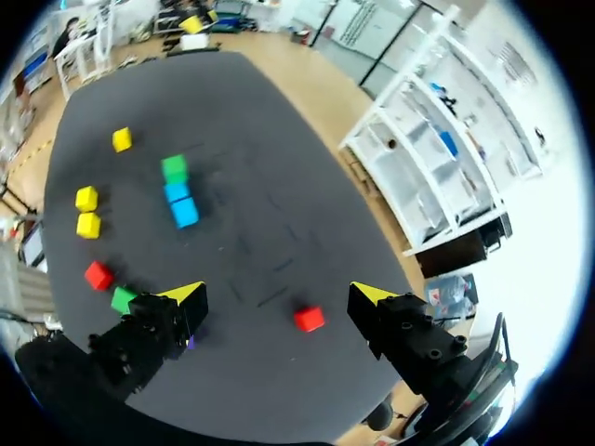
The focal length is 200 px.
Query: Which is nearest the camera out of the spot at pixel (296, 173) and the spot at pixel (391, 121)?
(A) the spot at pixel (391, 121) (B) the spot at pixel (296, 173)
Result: (B)
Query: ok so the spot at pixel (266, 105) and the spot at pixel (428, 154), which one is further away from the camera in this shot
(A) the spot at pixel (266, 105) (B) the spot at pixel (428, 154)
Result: (B)
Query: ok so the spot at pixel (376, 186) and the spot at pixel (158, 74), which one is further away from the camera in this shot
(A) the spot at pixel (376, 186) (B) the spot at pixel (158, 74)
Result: (A)
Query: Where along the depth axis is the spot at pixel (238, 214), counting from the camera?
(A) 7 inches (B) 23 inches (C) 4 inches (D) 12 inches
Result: (D)
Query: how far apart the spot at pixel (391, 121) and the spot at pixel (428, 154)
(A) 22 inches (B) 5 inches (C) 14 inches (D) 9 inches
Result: (C)
